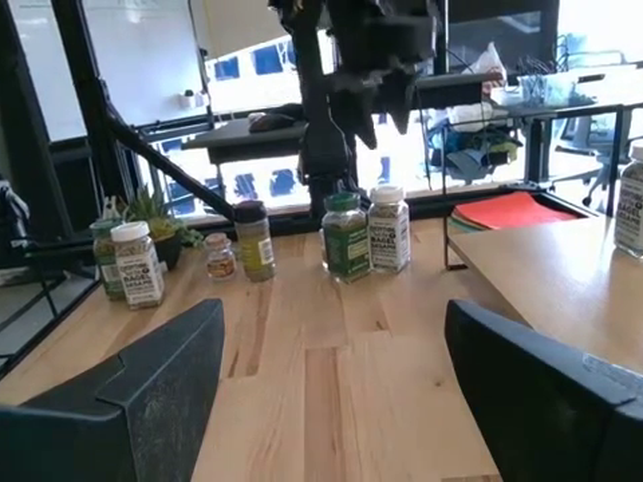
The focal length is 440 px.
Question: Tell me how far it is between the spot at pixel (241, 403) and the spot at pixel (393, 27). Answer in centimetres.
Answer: Around 38.7 centimetres.

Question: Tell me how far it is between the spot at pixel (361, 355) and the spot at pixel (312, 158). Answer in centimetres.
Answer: Around 38.0 centimetres.

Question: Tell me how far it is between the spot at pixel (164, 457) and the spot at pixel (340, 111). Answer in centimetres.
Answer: Around 46.0 centimetres.

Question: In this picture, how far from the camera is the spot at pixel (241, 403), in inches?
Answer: Around 14.3 inches.

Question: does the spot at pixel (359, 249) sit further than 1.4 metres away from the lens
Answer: No.

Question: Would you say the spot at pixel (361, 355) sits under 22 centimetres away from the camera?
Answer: No.

